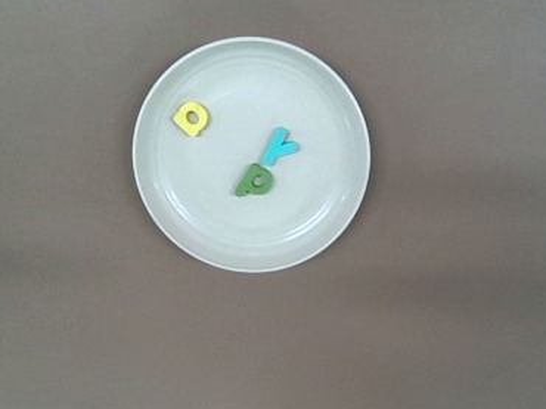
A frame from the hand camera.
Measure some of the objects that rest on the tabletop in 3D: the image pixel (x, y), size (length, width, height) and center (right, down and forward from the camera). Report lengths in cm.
white plate: [275, 104], [19.3, 19.2, 2.0], [-1.8, -3.8, 49.6] cm

